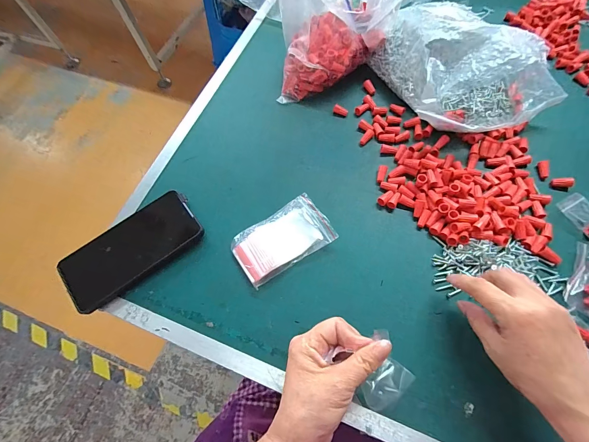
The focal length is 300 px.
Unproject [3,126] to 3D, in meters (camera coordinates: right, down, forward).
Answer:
(-1.626, -0.531, 1.726)

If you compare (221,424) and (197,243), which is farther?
(221,424)

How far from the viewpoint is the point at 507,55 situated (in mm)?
349

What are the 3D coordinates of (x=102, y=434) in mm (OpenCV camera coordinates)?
(-666, 739, 1061)

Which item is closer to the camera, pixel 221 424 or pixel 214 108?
pixel 221 424

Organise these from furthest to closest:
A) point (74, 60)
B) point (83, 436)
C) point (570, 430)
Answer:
1. point (74, 60)
2. point (83, 436)
3. point (570, 430)

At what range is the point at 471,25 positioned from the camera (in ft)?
1.230

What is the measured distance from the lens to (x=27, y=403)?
112.1cm

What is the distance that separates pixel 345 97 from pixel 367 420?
42.6 centimetres

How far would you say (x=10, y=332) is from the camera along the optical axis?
1.228 m

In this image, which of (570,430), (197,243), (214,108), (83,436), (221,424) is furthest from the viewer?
(83,436)

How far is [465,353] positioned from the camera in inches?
12.53

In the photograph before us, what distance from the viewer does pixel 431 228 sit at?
1.204 feet

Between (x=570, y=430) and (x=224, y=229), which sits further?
(x=224, y=229)

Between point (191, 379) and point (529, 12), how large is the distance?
133.8 cm

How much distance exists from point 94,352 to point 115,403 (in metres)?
0.216

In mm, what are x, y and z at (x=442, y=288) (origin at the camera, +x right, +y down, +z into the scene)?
(169, 76, 343)

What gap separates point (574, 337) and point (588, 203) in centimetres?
22.6

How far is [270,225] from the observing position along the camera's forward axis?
37.2cm

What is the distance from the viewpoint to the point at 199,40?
5.446 ft

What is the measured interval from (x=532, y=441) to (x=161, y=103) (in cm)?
197.9

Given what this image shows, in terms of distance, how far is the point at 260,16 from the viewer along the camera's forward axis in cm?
56.2

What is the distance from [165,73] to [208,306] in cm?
166.1
